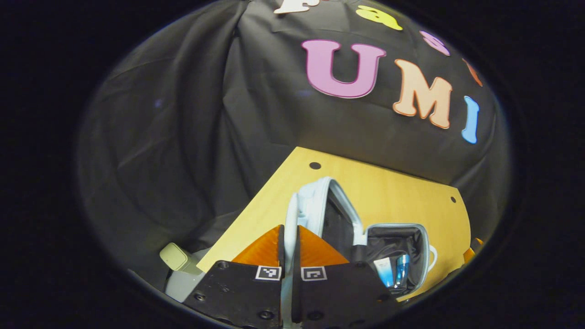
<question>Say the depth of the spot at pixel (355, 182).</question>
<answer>about 54.3cm</answer>
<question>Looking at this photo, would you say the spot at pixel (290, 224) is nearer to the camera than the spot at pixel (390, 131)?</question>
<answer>yes</answer>
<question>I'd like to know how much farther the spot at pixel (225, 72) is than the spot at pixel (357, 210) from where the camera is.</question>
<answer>about 9.2cm</answer>
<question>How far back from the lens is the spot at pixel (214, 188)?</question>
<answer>about 73.5cm</answer>
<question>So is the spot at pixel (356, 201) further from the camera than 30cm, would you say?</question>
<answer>yes</answer>
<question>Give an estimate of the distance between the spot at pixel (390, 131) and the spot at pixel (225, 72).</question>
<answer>about 82.2cm</answer>
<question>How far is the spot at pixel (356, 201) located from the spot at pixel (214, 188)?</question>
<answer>about 71.4cm</answer>
